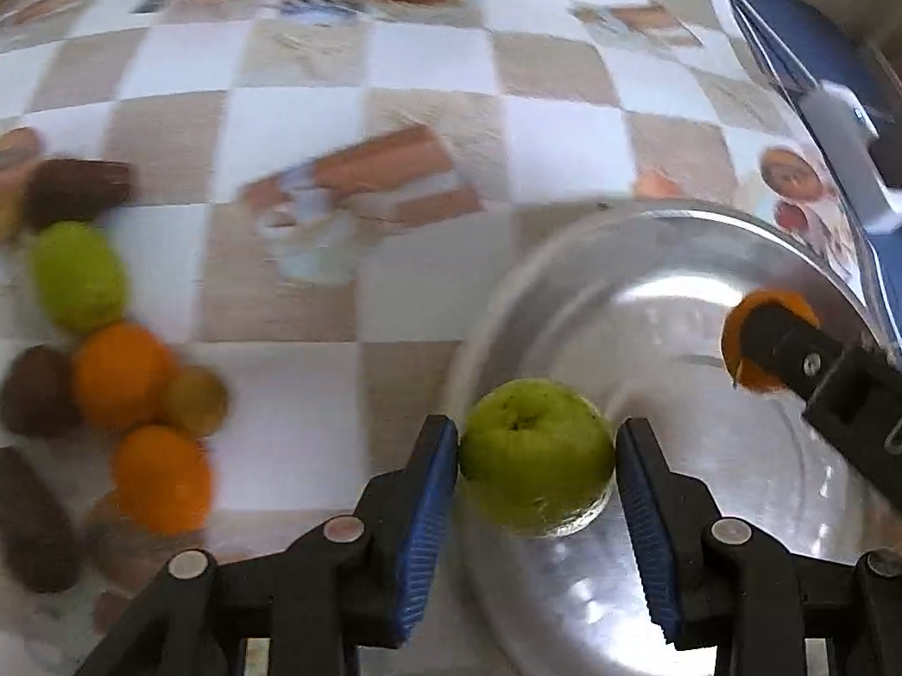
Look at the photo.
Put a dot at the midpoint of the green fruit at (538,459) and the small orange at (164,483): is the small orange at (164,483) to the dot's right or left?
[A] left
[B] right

[A]

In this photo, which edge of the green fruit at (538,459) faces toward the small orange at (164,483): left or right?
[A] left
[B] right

[A]

